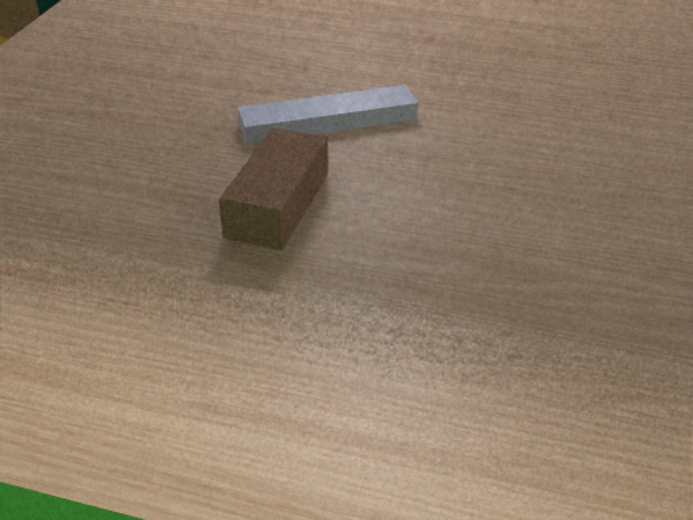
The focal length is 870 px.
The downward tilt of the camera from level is 39 deg.
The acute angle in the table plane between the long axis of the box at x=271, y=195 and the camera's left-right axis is 72 deg.
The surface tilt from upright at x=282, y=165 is 90 deg.
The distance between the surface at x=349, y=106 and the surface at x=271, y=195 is 152 millimeters.
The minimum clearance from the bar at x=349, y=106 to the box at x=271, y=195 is 34 millimeters.
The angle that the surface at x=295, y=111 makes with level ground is 0 deg.
